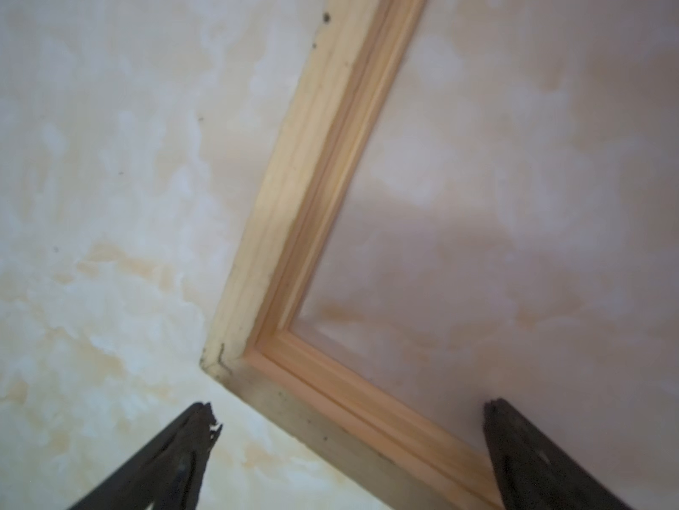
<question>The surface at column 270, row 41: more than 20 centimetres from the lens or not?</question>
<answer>No</answer>
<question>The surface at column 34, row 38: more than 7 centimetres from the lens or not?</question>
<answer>Yes</answer>
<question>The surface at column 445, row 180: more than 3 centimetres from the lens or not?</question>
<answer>Yes</answer>
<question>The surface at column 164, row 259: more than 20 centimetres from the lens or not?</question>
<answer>No</answer>
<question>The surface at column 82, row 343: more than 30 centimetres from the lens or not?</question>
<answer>No</answer>
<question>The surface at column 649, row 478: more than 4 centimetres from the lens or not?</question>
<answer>Yes</answer>
